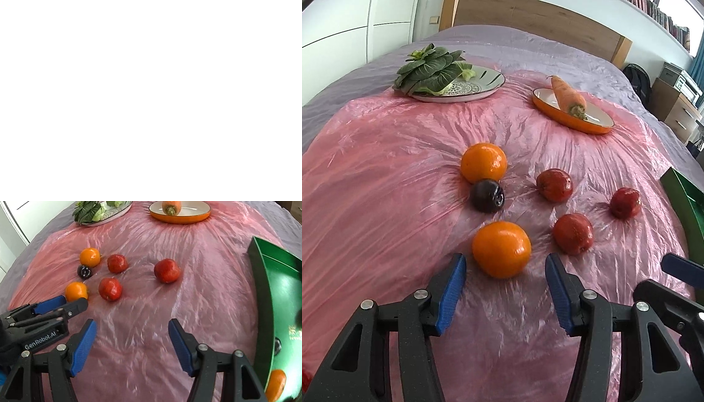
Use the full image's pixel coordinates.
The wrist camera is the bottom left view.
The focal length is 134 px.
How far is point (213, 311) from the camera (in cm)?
13.1
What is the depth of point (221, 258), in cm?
16.9
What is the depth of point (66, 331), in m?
0.109
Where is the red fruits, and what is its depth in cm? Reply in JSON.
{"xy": [110, 289], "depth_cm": 17.6}
